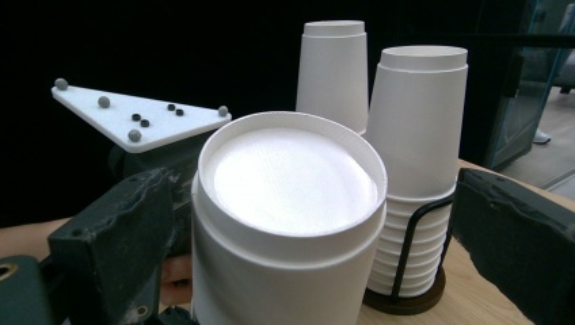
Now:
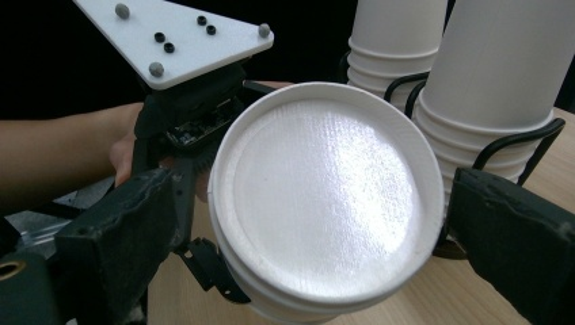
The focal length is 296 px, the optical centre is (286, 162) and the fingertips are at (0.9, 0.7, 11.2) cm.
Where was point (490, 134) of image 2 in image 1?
[414, 203]
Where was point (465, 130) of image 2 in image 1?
[396, 201]
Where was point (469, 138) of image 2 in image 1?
[400, 207]
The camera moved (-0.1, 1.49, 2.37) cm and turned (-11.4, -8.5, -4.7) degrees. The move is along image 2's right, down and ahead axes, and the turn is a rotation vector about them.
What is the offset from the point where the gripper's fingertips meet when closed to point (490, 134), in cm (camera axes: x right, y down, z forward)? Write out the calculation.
Same point in image 1: (414, 203)
Lens distortion: small
With the camera's turn undone = (414, 203) rotated by (11.4, 8.5, 4.7) degrees = (467, 158)
Disparity in y = 158 − 134 = 24 px
Pixels from centre = 158 − 162 = -4 px
Depth = (focal length × move down − pixels from centre × move ahead) ÷ disparity = (296 × 1.49 − (-4) × 2.37) ÷ 24 = (441.04 − (-9.48)) ÷ 24 = 450.52 ÷ 24 = 18.8 cm
Right of the camera = (x − centre x) × depth ÷ focal length = (490 − 286) × 18.8 ÷ 296 = 13.0 cm
Down from the camera = (y − centre y) × depth ÷ focal length = (134 − 162) × 18.8 ÷ 296 = -1.8 cm
Offset = (right, down, depth) − fingertips = (13.0, -1.8, 18.8) − (0.9, 0.7, 11.2) = (12.1, -2.5, 7.6) cm
If I closed now, would that point be between the fingertips? no
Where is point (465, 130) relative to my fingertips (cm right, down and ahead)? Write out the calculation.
Same point in image 1: (396, 201)
Lens distortion: small
With the camera's turn undone = (396, 201) rotated by (11.4, 8.5, 4.7) degrees = (447, 154)
Disparity in y = 154 − 130 = 24 px
Pixels from centre = 154 − 162 = -8 px
Depth = (focal length × move down − pixels from centre × move ahead) ÷ disparity = (296 × 1.49 − (-8) × 2.37) ÷ 24 = (441.04 − (-18.96)) ÷ 24 = 460 ÷ 24 = 19.2 cm
Right of the camera = (x − centre x) × depth ÷ focal length = (465 − 286) × 19.2 ÷ 296 = 11.6 cm
Down from the camera = (y − centre y) × depth ÷ focal length = (130 − 162) × 19.2 ÷ 296 = -2.1 cm
Offset = (right, down, depth) − fingertips = (11.6, -2.1, 19.2) − (0.9, 0.7, 11.2) = (10.7, -2.8, 8.0) cm
If I closed now, would that point be between the fingertips? no
